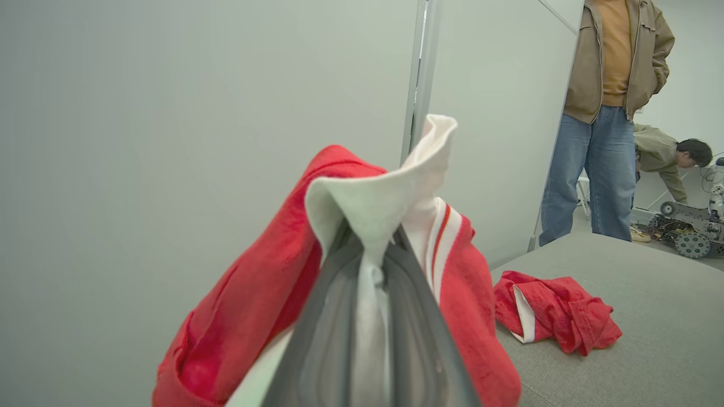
Which of the spot at <540, 90> and the spot at <477, 133> is at the front, depth-wise?
Answer: The spot at <477, 133>
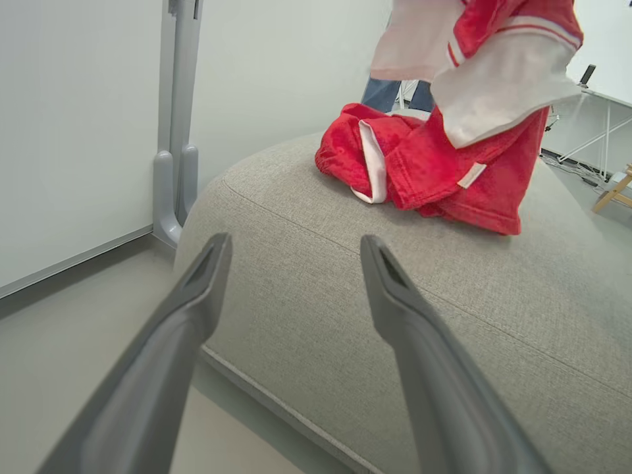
Which of the spot at <226, 129> and the spot at <261, 181> is at the front, depth-wise?
Answer: The spot at <261, 181>
